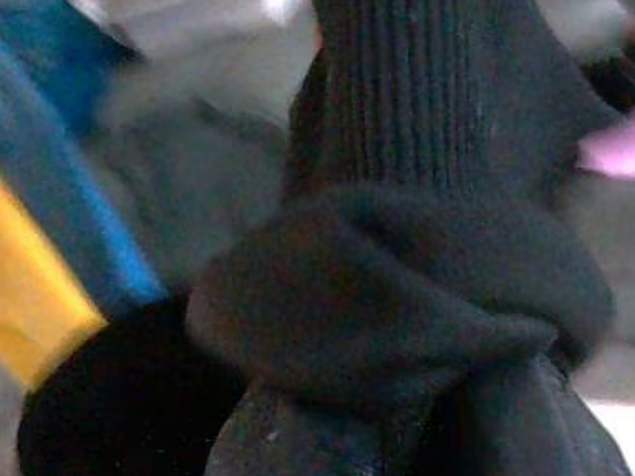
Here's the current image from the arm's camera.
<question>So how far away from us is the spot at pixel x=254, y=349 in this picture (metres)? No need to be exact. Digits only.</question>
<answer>0.07</answer>
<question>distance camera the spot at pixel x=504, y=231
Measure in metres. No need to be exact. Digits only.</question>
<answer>0.06</answer>
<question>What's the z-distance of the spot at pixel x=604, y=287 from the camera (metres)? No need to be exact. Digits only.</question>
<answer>0.08</answer>
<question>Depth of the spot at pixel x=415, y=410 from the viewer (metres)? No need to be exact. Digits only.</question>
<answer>0.06</answer>
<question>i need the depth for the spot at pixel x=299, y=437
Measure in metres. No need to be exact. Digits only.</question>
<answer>0.06</answer>
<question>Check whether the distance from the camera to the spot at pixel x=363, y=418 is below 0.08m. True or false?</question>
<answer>True.</answer>
